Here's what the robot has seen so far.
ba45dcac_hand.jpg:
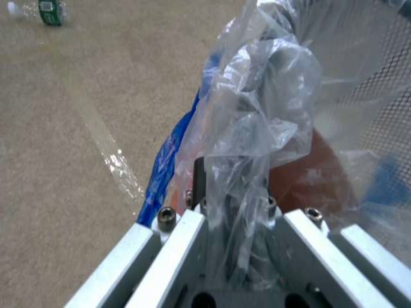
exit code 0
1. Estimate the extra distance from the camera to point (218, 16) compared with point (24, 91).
Depth difference is 0.460 m.
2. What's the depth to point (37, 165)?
That's 0.461 m.
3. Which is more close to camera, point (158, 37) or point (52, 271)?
Point (52, 271) is nearer.
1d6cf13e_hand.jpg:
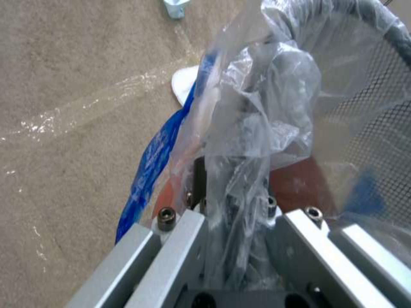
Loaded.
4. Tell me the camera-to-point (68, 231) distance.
Looks like 0.348 m.
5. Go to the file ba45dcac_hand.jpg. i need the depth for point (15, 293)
I'd say 0.343 m.
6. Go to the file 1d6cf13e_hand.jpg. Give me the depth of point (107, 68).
It's roughly 0.492 m from the lens.
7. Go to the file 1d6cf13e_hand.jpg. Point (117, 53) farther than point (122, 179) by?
My estimate is 0.092 m.
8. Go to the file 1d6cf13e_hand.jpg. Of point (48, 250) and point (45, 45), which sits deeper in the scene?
Farther: point (45, 45)
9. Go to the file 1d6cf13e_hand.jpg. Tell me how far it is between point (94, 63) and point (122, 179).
roughly 0.217 m
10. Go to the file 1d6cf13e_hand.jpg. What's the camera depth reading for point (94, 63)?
Looks like 0.474 m.
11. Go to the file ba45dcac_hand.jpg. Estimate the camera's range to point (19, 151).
Close to 0.471 m.
